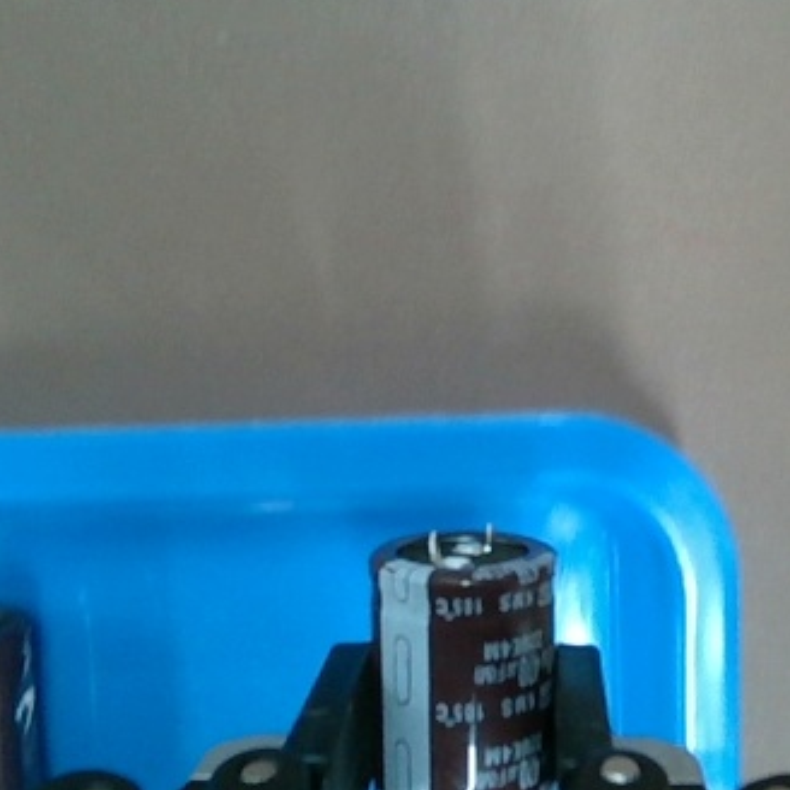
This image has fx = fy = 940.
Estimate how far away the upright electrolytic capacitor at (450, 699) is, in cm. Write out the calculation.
Real span ≈ 2.6 cm
Edges: (382, 700), (553, 698)
Span in the image = sqrt((553 - 382)^2 + (700 - 698)^2) = 171 px
Distance from the camera = focal length * real span / span in the image = 940 * 2.6 / 171 = 14.3 cm
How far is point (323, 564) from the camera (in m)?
0.221
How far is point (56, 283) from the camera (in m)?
0.212
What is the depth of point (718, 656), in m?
0.194
